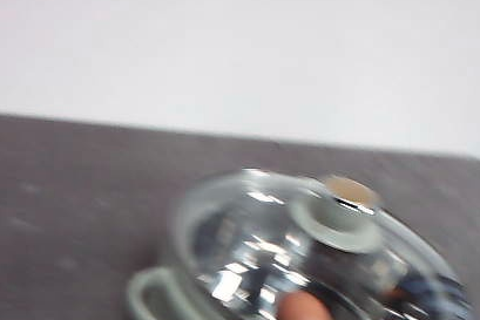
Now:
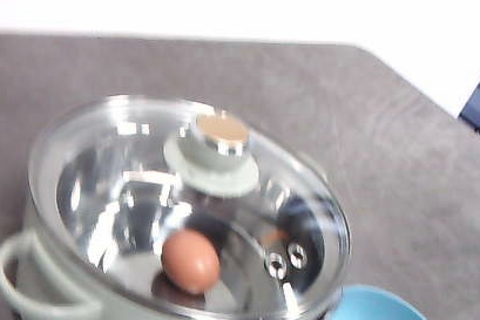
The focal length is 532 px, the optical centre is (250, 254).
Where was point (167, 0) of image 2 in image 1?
[296, 108]
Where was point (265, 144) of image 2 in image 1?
[388, 218]
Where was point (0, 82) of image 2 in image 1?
[146, 165]
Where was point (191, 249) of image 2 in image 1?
[305, 306]
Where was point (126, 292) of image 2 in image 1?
out of view
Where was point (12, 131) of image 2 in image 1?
[151, 203]
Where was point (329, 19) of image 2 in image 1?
[449, 132]
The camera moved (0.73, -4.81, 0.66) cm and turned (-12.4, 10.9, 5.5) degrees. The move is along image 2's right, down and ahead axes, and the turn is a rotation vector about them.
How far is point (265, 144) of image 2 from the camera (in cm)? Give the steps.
Same point in image 1: (388, 218)
Lens distortion: small
Corrected for the turn = (388, 218) rotated by (12.4, -10.9, -5.5) degrees = (277, 93)
Parallax in y = 93 - 144 = -51 px
Pixels from centre = 93 - 254 = -161 px
Depth = (focal length * move down - pixels from centre * move ahead) / parallax = (532 * (-4.81) - (-161) * 0.66) / (-51) = (-2558.92 - (-106.26)) / (-51) = -2452.66 / (-51) = 48.1 cm
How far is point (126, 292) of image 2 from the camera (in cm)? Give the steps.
Same point in image 1: out of view, so can't triangulate
Depth by eye ≈ 31.5 cm
